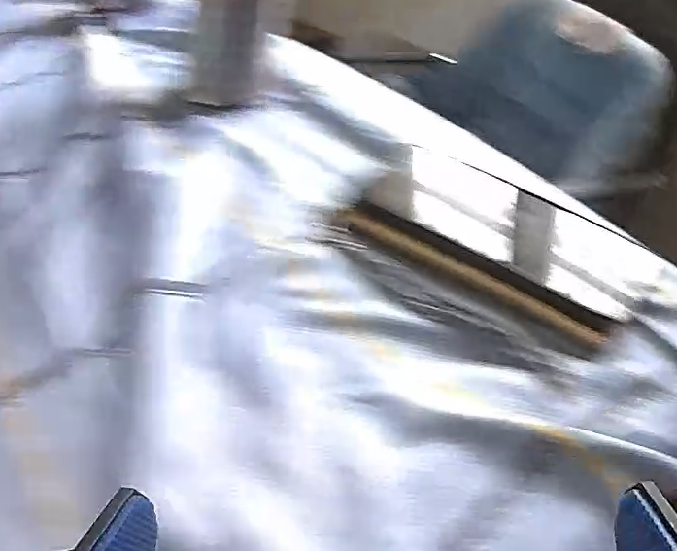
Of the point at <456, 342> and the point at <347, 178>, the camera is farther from the point at <347, 178>.
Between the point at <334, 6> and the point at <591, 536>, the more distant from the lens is the point at <334, 6>.
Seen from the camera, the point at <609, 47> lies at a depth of 831 millimetres.
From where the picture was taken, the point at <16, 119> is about 383 millimetres away.
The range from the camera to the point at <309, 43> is 1469 millimetres.
